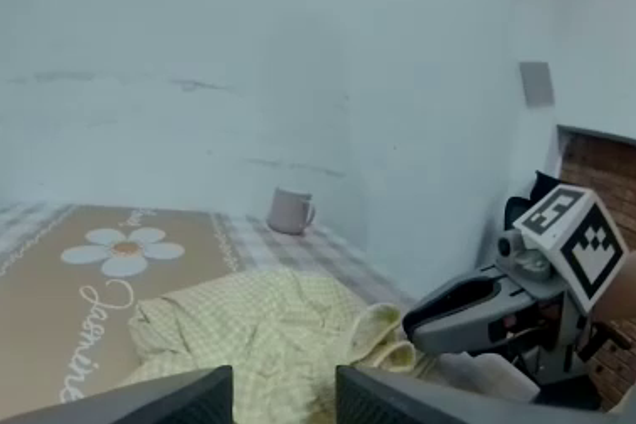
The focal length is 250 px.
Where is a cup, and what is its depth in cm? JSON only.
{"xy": [291, 212], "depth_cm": 53.0}
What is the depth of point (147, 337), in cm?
15.4
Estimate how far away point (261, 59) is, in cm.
49.7
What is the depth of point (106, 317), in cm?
21.0
